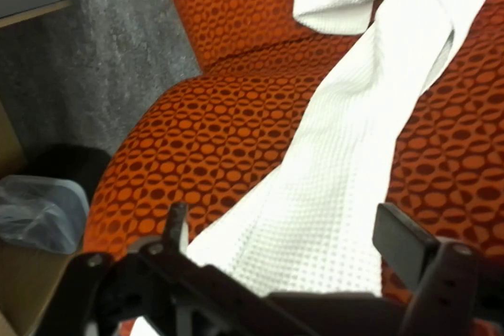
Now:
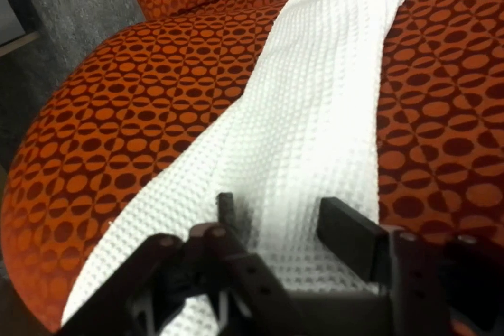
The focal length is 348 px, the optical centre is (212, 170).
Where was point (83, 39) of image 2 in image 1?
[113, 16]
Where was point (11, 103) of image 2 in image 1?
[29, 59]
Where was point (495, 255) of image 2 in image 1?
on the gripper
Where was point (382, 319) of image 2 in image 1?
on the gripper
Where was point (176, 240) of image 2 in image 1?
on the gripper
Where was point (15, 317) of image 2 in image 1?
out of view
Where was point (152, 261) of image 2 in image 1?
on the gripper
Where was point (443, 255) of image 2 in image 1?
on the gripper
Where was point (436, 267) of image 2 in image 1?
on the gripper
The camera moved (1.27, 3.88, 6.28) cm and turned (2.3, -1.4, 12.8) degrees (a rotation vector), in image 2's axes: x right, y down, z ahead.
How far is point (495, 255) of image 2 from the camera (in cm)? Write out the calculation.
Match in image 1: it moves with the camera, so can't triangulate
Estimated depth ≈ 11.0 cm
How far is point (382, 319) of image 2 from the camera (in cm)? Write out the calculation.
Match in image 1: it moves with the camera, so can't triangulate
Estimated depth ≈ 8.4 cm
